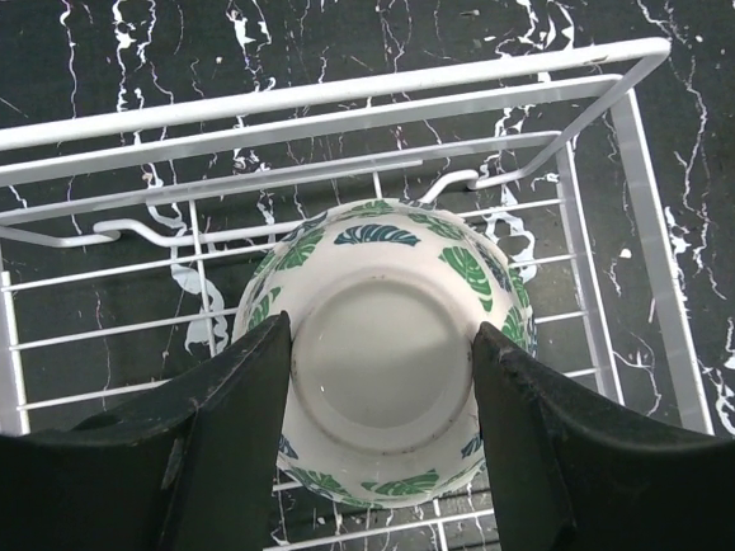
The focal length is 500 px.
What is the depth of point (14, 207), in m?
0.26
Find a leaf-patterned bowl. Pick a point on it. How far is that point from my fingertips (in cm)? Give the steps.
Where the fingertips would meet: pixel (382, 330), depth ~ 14.9 cm
Leaf-patterned bowl: pixel (387, 286), depth ~ 14.4 cm
Ahead = object depth - fingertip depth = 14.4 - 14.9 = -0.5 cm
Right of the fingertips ~ 0.2 cm
Down from the fingertips ~ -1.3 cm
Total distance = sqrt(ahead**2 + right**2 + down**2) = sqrt((-0.5)**2 + 0.2**2 + (-1.3)**2) = 1.4 cm
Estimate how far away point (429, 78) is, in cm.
13.0
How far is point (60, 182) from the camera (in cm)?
26.6
